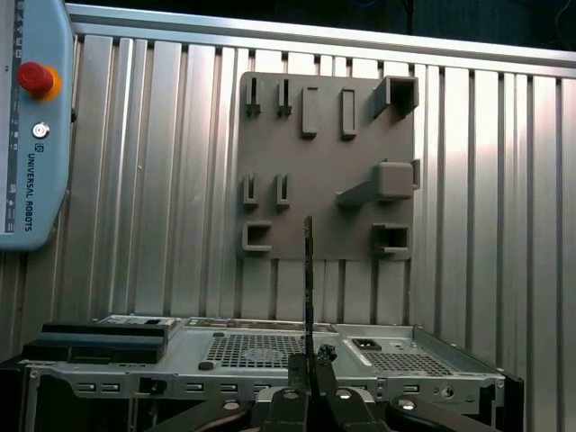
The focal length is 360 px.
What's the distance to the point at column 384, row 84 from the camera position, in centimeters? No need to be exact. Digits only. 39
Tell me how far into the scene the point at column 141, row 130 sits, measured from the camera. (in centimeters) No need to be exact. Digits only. 41
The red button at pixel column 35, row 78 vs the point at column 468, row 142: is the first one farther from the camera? no
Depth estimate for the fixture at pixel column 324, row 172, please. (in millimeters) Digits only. 416
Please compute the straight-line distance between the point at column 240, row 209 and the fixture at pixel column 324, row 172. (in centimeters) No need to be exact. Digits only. 11
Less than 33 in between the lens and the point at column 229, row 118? yes
